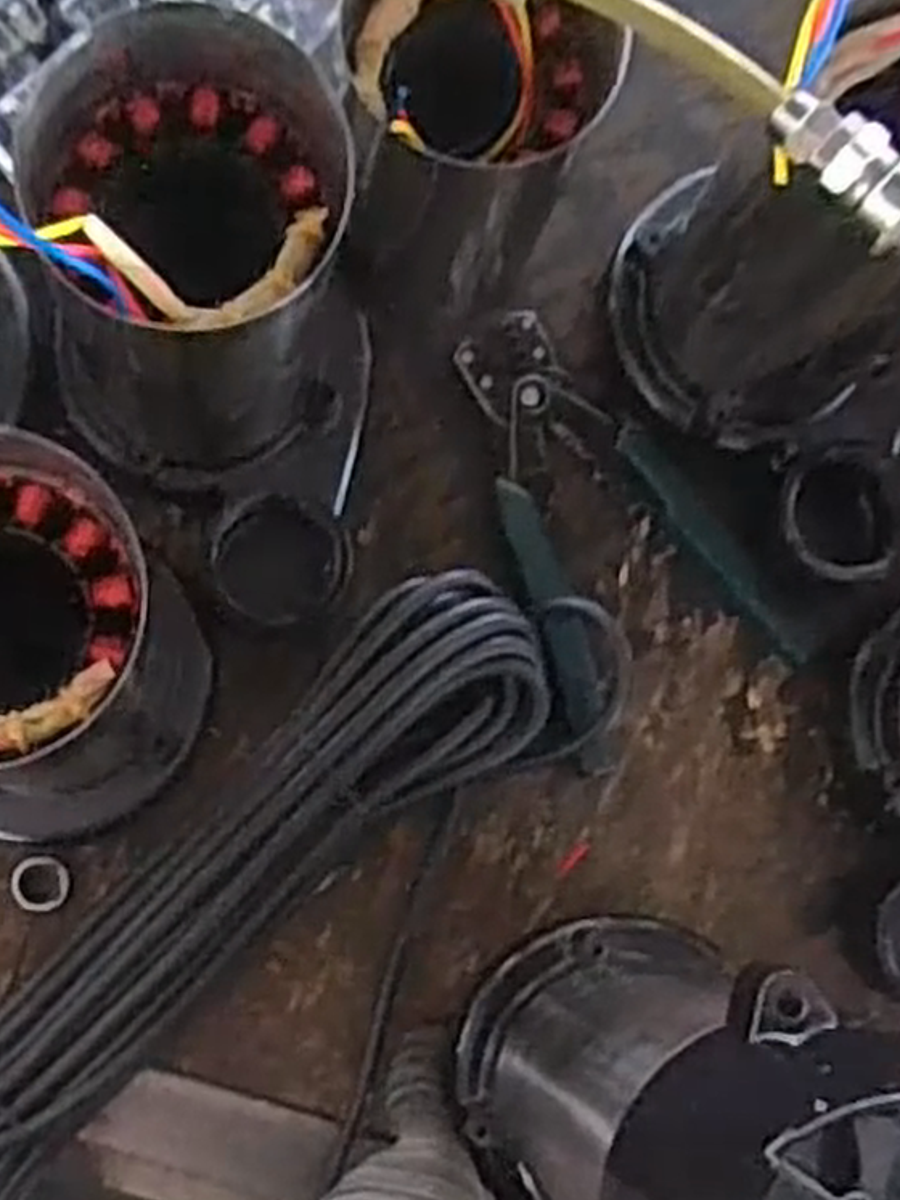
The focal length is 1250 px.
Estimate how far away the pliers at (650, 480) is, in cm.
50.6
